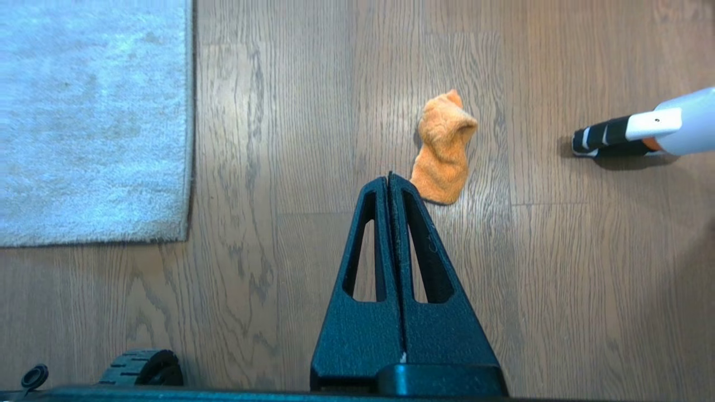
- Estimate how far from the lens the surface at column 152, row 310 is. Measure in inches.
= 22.7
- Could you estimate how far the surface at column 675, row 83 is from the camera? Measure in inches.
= 23.4
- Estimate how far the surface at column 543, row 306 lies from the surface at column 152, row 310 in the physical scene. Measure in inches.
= 24.9
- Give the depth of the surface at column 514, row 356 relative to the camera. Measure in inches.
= 22.0
